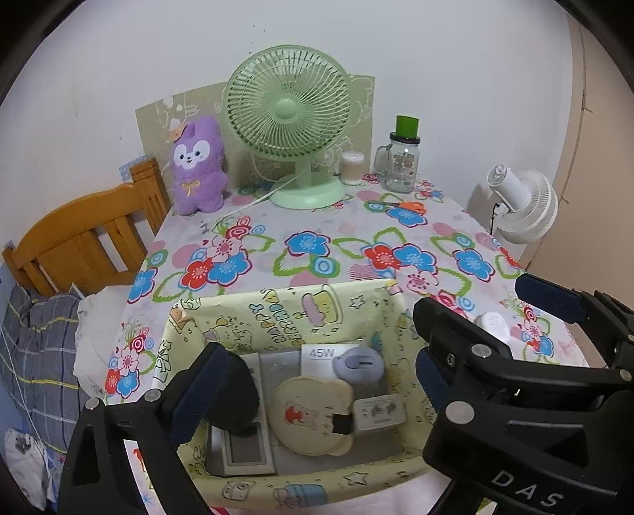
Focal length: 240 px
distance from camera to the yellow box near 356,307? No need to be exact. 212 mm
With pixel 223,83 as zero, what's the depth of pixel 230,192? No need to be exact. 176 mm
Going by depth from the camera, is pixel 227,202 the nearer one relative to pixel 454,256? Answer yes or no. no
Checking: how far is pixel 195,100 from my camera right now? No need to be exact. 398 mm
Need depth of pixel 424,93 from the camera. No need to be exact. 483 mm
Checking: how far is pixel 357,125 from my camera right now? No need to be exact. 536 mm
